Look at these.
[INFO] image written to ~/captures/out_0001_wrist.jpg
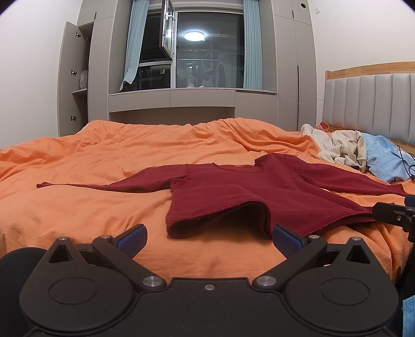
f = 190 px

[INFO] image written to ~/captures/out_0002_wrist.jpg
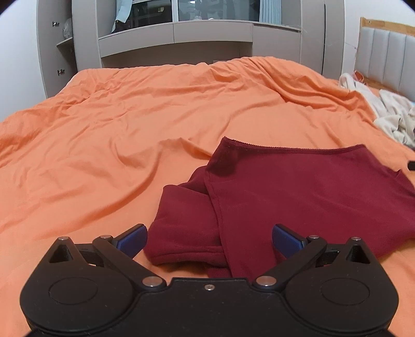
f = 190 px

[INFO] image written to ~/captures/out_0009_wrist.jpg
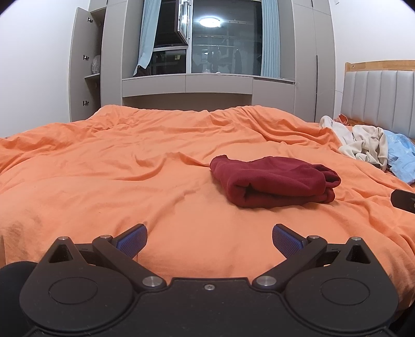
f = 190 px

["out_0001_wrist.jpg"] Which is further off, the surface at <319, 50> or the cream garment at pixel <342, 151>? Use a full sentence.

Seen from the camera, of the surface at <319, 50> and the cream garment at pixel <342, 151> the further one is the surface at <319, 50>.

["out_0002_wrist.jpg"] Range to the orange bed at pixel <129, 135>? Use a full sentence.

In camera coordinates, the orange bed at pixel <129, 135> has a depth of 450 millimeters.

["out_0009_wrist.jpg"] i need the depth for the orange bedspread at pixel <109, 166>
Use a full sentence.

The depth of the orange bedspread at pixel <109, 166> is 539 millimeters.

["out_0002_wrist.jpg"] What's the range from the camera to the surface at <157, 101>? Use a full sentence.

From the lens, the surface at <157, 101> is about 645 millimeters away.

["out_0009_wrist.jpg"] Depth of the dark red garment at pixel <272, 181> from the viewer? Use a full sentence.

The depth of the dark red garment at pixel <272, 181> is 270 millimeters.

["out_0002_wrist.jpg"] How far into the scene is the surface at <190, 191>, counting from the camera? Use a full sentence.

The camera's distance to the surface at <190, 191> comes out to 268 millimeters.

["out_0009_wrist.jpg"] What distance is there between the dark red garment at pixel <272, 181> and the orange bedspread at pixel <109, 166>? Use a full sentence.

The segment joining the dark red garment at pixel <272, 181> and the orange bedspread at pixel <109, 166> has a length of 483 millimeters.

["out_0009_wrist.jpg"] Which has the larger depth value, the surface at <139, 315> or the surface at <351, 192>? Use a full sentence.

Of the surface at <139, 315> and the surface at <351, 192>, the one with the larger depth is the surface at <351, 192>.

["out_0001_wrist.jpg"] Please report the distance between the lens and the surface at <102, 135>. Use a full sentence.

The camera sees the surface at <102, 135> at a depth of 1194 millimeters.

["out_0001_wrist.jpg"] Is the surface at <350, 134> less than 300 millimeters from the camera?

No.

